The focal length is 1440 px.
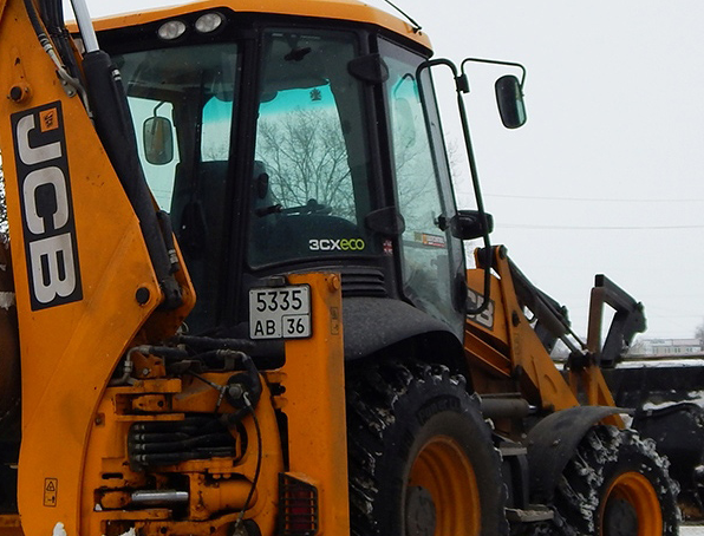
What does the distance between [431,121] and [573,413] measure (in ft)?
6.13

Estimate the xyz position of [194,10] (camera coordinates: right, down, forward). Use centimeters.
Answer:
(-72, -118, 654)

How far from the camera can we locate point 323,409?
18.6ft

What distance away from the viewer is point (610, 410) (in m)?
8.14

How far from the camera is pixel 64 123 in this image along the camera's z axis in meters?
5.66

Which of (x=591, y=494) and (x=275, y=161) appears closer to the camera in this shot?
(x=275, y=161)

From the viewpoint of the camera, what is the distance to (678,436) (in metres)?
9.31

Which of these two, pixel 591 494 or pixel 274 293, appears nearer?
pixel 274 293

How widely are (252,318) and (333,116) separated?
1268 millimetres

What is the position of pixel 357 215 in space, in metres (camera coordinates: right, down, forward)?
(0.02, -0.24, 6.66)

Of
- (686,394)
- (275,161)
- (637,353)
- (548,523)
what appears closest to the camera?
(275,161)

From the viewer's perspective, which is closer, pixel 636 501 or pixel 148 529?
pixel 148 529

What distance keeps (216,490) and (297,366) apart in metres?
0.58

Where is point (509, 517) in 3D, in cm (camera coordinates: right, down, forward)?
(76, 121, 707)

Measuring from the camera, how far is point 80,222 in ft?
18.2

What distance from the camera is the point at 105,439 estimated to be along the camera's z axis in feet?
17.6

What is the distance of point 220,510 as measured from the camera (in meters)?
5.56

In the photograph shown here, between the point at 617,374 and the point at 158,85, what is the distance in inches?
183

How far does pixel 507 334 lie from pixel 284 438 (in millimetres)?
3039

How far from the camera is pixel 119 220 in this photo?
5.48m

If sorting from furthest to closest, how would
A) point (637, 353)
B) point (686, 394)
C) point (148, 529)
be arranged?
point (637, 353) → point (686, 394) → point (148, 529)

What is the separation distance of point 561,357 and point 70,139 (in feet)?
14.9

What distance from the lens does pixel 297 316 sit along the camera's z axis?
5.69 metres
